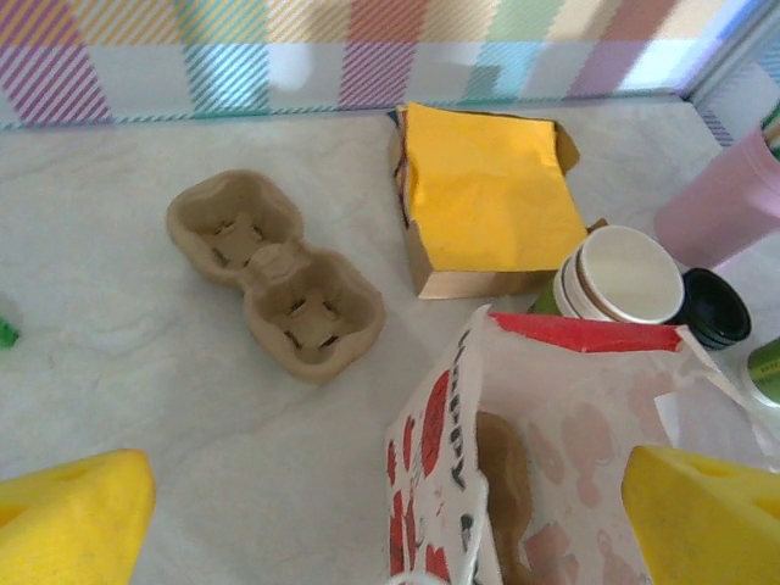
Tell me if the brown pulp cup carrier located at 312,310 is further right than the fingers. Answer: nope
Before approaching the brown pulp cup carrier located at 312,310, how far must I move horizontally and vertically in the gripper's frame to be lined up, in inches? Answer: left: 3 inches, then down: 5 inches
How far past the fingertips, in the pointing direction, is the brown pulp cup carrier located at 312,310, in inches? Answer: 13 inches
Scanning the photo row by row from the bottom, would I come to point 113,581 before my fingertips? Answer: yep
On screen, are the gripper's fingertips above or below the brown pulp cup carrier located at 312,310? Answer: below
